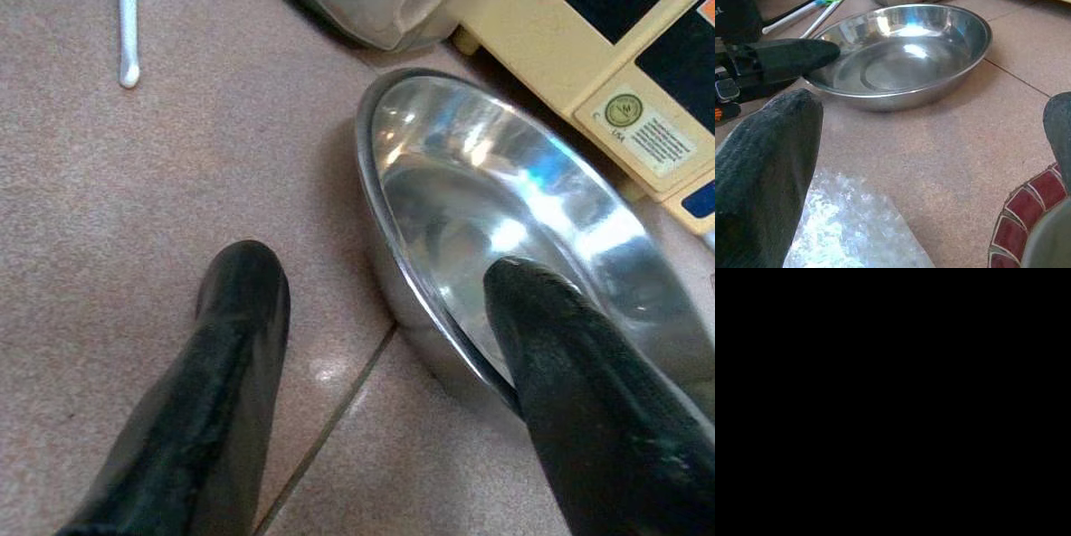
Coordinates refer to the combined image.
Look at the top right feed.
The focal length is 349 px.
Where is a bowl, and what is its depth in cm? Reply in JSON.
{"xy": [906, 55], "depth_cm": 33.3}
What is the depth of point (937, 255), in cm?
17.3
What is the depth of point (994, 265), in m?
0.167
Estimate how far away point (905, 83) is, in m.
0.299
